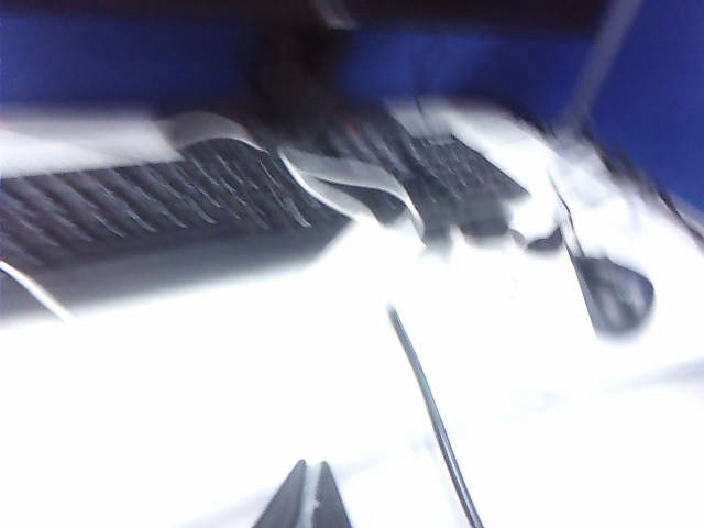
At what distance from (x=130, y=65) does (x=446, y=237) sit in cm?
37.9

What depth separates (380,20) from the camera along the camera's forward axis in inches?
17.78

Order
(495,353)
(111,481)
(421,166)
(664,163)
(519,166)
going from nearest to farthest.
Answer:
1. (111,481)
2. (495,353)
3. (421,166)
4. (519,166)
5. (664,163)

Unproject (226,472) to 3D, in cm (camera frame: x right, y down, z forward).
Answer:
(-6.6, 10.1, 24.6)

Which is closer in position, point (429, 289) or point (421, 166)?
point (429, 289)

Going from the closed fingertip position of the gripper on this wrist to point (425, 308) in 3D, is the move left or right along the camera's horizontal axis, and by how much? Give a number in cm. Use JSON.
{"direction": "right", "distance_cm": 5.3}

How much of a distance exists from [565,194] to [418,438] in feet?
1.107

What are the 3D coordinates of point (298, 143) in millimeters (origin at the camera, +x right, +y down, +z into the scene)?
(-55, -107, 440)

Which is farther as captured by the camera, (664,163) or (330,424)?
(664,163)

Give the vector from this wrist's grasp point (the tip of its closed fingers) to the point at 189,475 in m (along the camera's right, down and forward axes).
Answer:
(-0.073, 0.063, 0.146)

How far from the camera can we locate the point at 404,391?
0.300 meters

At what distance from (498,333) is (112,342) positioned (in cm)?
23.8

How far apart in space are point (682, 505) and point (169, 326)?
1.142ft

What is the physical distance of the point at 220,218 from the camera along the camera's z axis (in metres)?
0.339

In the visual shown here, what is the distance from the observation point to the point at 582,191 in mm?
522

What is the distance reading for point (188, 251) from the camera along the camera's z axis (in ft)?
1.031

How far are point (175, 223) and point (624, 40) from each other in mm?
722

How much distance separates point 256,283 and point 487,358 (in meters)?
0.163

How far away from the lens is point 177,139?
0.476 metres

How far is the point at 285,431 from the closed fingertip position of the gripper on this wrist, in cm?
18.1

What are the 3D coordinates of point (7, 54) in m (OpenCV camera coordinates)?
(-0.334, -0.199, 0.468)

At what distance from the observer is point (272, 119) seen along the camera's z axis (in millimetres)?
512

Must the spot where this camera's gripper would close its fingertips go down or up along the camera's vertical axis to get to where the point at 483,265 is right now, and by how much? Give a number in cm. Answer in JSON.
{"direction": "up", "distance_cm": 3.8}

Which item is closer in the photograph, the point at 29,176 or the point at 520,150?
the point at 29,176

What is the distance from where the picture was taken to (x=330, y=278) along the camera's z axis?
0.357 meters

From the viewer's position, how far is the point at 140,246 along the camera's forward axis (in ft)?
1.015

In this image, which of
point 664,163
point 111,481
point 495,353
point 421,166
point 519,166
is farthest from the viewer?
point 664,163
